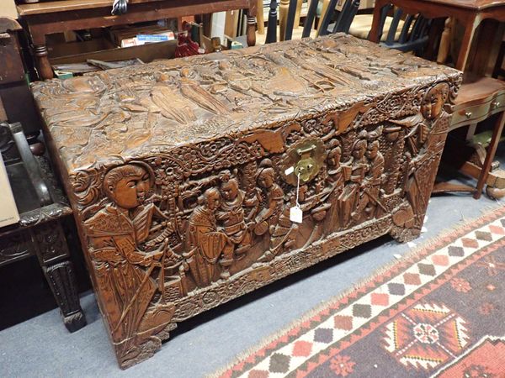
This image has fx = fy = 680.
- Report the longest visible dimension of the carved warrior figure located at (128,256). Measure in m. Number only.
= 0.39
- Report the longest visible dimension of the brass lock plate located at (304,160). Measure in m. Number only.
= 0.13
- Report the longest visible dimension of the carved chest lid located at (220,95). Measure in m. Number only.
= 0.98
